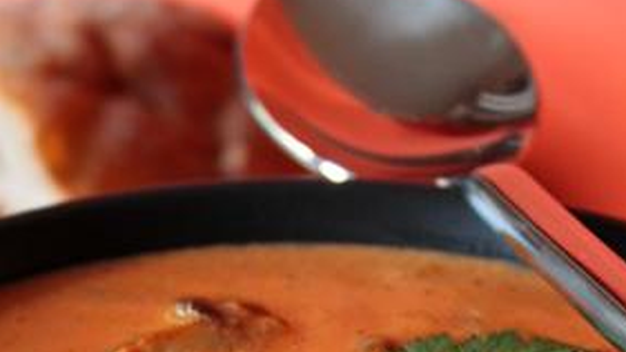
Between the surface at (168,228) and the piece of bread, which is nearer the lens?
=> surface at (168,228)
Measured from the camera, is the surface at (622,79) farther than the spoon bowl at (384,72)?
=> Yes.
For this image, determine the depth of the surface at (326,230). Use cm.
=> 50.5
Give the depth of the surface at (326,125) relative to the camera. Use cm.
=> 55.7
